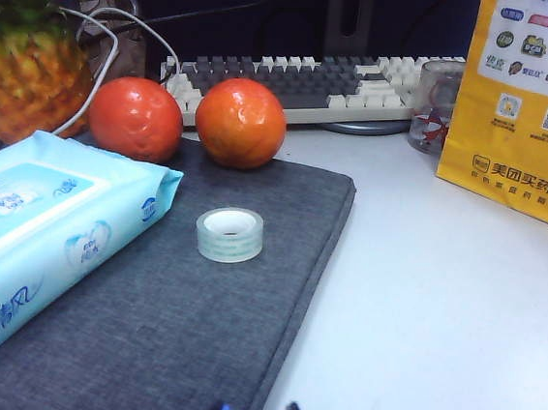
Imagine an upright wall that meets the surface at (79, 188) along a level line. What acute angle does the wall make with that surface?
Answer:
Roughly 85 degrees
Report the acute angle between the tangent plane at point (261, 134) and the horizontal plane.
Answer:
Roughly 81 degrees
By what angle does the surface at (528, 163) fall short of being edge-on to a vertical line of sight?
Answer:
Roughly 6 degrees
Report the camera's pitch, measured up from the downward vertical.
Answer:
Roughly 58 degrees
